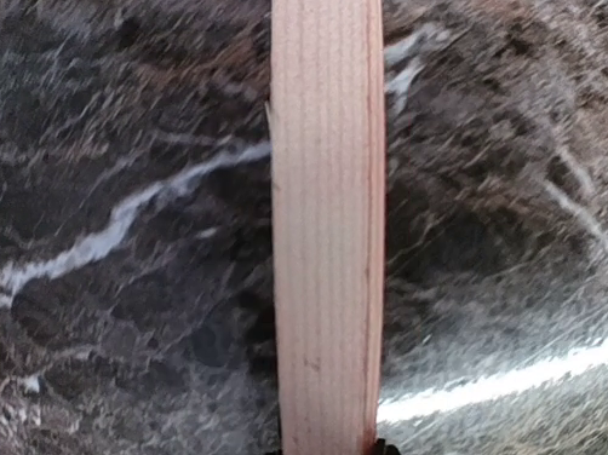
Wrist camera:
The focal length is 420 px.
Q1. Can you measure the spot at x=315, y=35 to the spot at x=251, y=219? Report lengths in centimetres. Reply in plain English.
A1. Around 5.2 centimetres, point to point.

Q2. Which of the spot at x=315, y=35 and the spot at x=259, y=186 is at the front, depth-wise? Reply in plain English.
A2. The closer one is the spot at x=315, y=35.

Q3. Tell me the distance between the camera and the spot at x=172, y=9. Report lengths in centimetres. Reply in plain English.
A3. 10.2 centimetres from the camera.

Q4. does the spot at x=251, y=219 sit further than 20 centimetres away from the lens
A4. no

Q5. What is the true 3D distance from the spot at x=596, y=155 to the spot at x=259, y=186? Report lengths in centimetres. Reply in plain English.
A5. They're about 9.7 centimetres apart.

